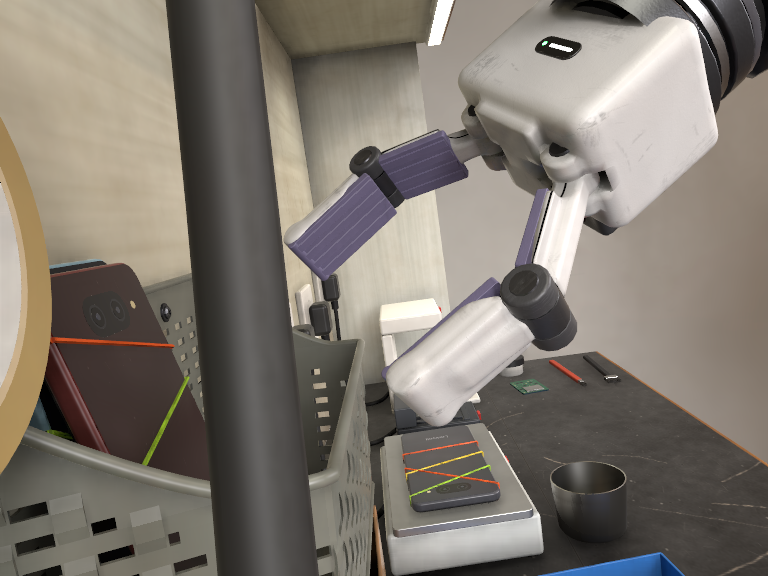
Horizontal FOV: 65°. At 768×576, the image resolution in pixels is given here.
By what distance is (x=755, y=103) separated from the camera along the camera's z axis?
1.340 metres

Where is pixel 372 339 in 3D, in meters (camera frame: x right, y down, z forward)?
(-0.020, 0.089, 1.038)

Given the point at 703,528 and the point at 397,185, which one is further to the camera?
the point at 703,528

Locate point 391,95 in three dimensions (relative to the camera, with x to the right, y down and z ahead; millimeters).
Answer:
(12, -318, 988)

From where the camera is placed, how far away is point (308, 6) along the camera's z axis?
2.478ft

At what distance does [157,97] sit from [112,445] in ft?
0.776

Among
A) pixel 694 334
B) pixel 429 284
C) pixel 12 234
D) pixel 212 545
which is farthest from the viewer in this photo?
pixel 694 334

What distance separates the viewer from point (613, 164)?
186mm

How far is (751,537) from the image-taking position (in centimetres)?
46.9

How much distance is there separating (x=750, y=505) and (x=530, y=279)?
0.481 m

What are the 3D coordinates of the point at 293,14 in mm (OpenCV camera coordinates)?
(-117, -355, 776)

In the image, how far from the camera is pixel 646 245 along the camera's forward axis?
1.380m

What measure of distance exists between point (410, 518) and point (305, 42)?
711 mm

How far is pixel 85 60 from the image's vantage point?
0.880ft

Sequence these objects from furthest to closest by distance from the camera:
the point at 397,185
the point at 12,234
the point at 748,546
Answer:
1. the point at 748,546
2. the point at 397,185
3. the point at 12,234

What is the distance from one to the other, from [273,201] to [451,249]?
137.0 cm

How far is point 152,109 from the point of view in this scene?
34.1 cm

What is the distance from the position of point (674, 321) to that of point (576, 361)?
0.531 meters

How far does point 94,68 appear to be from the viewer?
0.276 m

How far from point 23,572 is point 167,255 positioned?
203 mm

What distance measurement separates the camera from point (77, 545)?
0.158 m

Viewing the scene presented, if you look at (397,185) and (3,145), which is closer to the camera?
(3,145)

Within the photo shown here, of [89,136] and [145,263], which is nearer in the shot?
[89,136]
